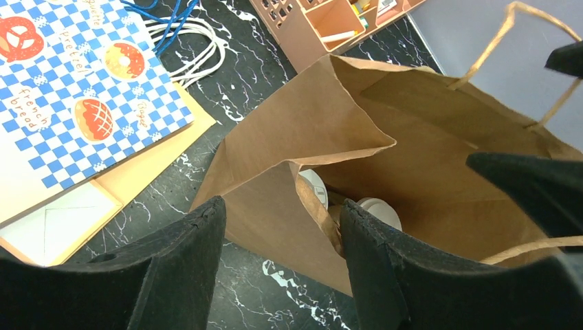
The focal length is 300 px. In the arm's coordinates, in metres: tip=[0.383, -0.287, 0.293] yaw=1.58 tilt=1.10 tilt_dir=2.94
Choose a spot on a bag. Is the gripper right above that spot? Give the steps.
Bag: at (412, 113)
Where the gripper would land: (269, 204)
Error right in the picture ≈ 0.109 m
Error up in the picture ≈ 0.069 m
Picture right, in the arm's axes = (cos(yaw), sin(yaw)) = (cos(1.58), sin(1.58)) = (-0.009, 1.000)
Picture up, in the arm's axes = (-sin(yaw), cos(yaw)) = (-1.000, -0.009)
Move = error right × picture right + error up × picture up = 0.109 × (-0.009, 1.000) + 0.069 × (-1.000, -0.009) = (-0.070, 0.108) m
Goal = tip + move = (0.383, -0.287) + (-0.070, 0.108) = (0.313, -0.179) m
Length of the move = √((-0.070)² + 0.108²) = 0.129 m
Lined up (within 0.02 m)? 0.129 ≥ 0.02, so no
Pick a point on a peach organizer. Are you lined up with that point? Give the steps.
Peach organizer: at (300, 20)
Where the gripper would land: (269, 204)
Error right in the picture ≈ 0.105 m
Error up in the picture ≈ 0.266 m
Picture right, in the arm's axes = (cos(yaw), sin(yaw)) = (cos(1.58), sin(1.58)) = (-0.009, 1.000)
Picture up, in the arm's axes = (-sin(yaw), cos(yaw)) = (-1.000, -0.009)
Move = error right × picture right + error up × picture up = 0.105 × (-0.009, 1.000) + 0.266 × (-1.000, -0.009) = (-0.267, 0.103) m
Goal = tip + move = (0.383, -0.287) + (-0.267, 0.103) = (0.116, -0.184) m
Length of the move = √((-0.267)² + 0.103²) = 0.286 m
Lined up (within 0.02 m)? 0.286 ≥ 0.02, so no
